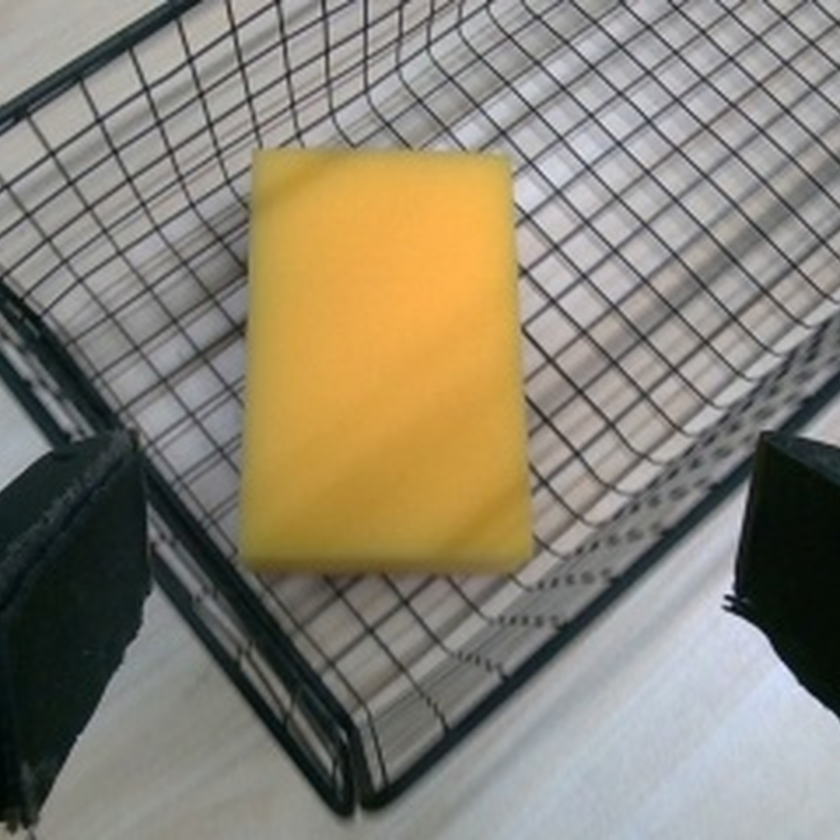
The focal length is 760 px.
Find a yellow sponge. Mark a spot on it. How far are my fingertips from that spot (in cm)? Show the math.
Where the fingertips would meet: pixel (443, 470), depth ≈ 11.4 cm
Yellow sponge: pixel (386, 425), depth ≈ 18.1 cm
Ahead = object depth − fingertip depth = 18.1 − 11.4 = 6.7 cm
Right of the fingertips ≈ -0.8 cm
Down from the fingertips ≈ -0.6 cm
Total distance = √(ahead² + right² + down²) = √(6.7² + (-0.8)² + (-0.6)²) = 6.8 cm
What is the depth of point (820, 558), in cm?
8.2
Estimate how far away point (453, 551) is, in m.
0.176
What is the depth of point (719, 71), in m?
0.248
